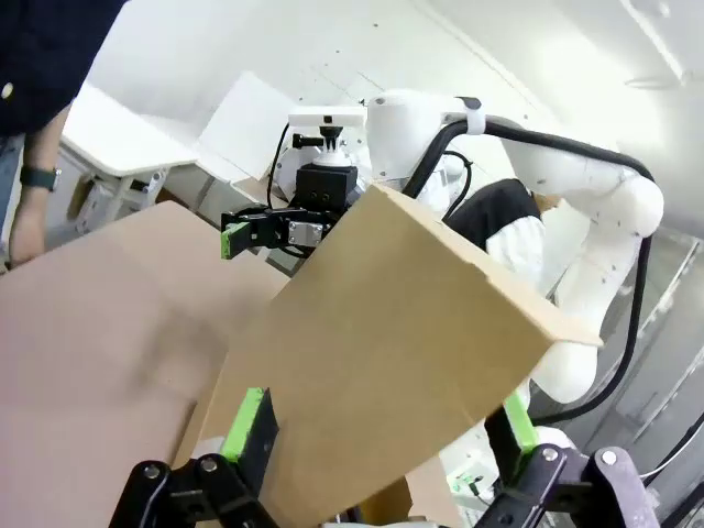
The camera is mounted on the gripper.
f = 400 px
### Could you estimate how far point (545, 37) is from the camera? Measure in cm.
~207 centimeters

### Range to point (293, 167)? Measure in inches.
~16 inches

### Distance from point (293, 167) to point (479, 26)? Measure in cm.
~287 centimeters

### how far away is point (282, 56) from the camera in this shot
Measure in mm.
~2755 millimeters

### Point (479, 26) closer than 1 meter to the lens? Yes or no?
No

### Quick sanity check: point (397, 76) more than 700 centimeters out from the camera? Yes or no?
No

